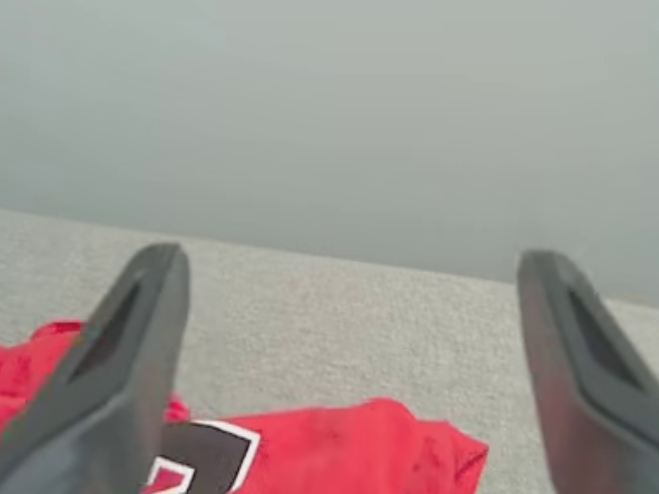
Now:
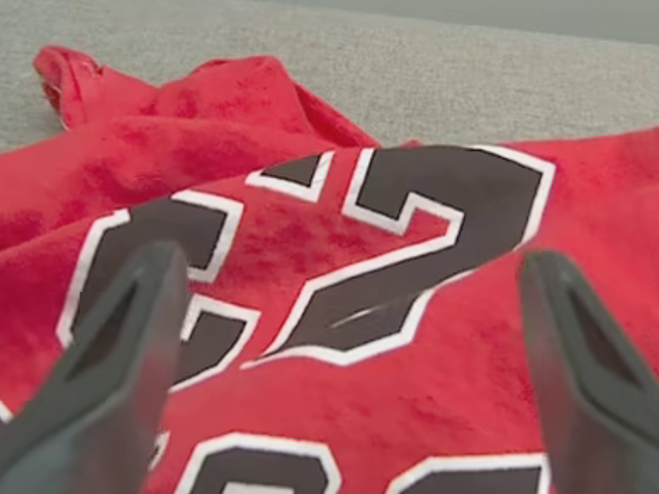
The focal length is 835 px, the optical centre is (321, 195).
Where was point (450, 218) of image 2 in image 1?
[184, 473]
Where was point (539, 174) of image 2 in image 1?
[248, 441]
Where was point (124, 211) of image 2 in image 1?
out of view
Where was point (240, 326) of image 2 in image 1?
out of view
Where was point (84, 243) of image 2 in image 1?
out of view
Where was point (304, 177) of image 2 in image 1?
hidden
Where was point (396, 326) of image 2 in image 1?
out of view
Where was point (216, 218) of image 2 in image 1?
hidden
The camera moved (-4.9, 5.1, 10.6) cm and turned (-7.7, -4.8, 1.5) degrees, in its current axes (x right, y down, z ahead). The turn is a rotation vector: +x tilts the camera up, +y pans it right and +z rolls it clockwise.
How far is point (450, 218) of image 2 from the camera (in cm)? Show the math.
Same point in image 1: (184, 473)
Lens distortion: small
With the camera's turn undone = (184, 473) rotated by (7.7, 4.8, -1.5) degrees = (264, 353)
Shift in x = 264 - 450 = -186 px
Pixels from centre = 264 - 321 = -57 px
Depth = (focal length × move right - pixels from centre × move ahead) / shift = (835 × (-4.9) - (-57) × 10.6) / (-186) = (-4091.5 - (-604.2)) / (-186) = -3487.3 / (-186) = 18.7 cm
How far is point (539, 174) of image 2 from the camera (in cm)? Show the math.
Same point in image 1: (248, 441)
Lens distortion: small
With the camera's turn undone = (248, 441) rotated by (7.7, 4.8, -1.5) degrees = (324, 323)
Shift in x = 324 - 539 = -215 px
Pixels from centre = 324 - 321 = 3 px
Depth = (focal length × move right - pixels from centre × move ahead) / shift = (835 × (-4.9) - 3 × 10.6) / (-215) = (-4091.5 - 31.8) / (-215) = -4123.3 / (-215) = 19.2 cm
